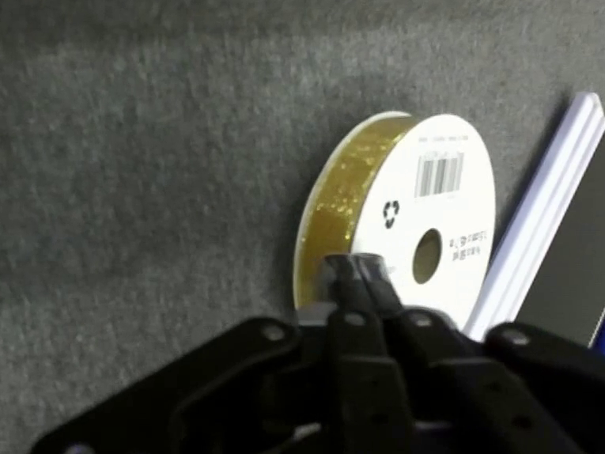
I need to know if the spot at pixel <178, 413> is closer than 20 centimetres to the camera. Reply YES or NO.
YES
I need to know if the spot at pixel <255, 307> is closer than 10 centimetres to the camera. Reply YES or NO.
NO
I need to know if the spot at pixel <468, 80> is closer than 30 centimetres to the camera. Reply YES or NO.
YES
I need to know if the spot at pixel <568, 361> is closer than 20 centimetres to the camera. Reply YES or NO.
YES
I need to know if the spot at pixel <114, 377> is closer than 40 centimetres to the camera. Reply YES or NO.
YES
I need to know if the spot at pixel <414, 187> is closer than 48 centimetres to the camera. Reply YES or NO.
YES
